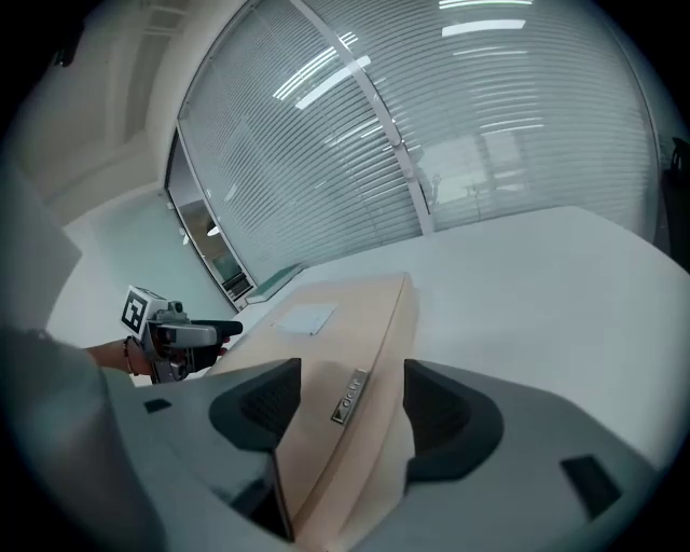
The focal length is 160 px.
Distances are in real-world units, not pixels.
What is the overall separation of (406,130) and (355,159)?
17.6 centimetres

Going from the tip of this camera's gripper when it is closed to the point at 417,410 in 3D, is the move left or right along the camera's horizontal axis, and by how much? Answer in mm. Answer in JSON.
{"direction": "right", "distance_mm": 46}

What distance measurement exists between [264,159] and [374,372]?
2.672 feet

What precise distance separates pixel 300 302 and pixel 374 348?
155 millimetres

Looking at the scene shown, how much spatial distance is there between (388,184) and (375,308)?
0.441 m

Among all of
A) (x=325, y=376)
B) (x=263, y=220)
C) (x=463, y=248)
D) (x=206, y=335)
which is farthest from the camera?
(x=263, y=220)

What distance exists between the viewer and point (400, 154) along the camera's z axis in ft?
1.222

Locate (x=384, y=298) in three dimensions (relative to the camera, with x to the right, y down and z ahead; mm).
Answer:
(41, 21, 170)

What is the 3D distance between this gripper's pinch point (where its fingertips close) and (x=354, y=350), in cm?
2.2

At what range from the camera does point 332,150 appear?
17.94 inches

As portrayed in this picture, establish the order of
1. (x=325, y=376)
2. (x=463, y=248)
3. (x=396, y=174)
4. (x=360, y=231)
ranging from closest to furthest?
(x=325, y=376)
(x=463, y=248)
(x=396, y=174)
(x=360, y=231)

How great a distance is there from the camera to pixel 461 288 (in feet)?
0.706

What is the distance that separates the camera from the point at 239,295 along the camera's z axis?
1858mm

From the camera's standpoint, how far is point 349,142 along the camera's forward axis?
1.387 feet

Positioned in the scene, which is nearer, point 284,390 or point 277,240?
point 284,390

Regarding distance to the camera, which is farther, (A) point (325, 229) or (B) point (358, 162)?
(A) point (325, 229)

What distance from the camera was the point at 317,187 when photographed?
546 millimetres

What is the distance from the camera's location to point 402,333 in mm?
151

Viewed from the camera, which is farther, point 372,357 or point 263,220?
point 263,220

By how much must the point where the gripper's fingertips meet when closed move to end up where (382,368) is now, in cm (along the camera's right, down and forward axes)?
(3.3, 1.2, 0.0)

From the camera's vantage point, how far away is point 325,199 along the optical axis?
0.562 meters

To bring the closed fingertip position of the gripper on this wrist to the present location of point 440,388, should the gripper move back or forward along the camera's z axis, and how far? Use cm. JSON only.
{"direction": "back", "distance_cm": 4.8}

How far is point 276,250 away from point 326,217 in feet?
1.188

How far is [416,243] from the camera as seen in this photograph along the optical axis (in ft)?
1.451

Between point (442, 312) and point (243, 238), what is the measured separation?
41.20 inches

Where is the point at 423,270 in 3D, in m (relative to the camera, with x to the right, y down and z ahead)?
(0.154, -0.016, 0.309)

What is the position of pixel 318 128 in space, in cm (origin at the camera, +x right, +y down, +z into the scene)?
(-9.2, -49.9, 42.8)
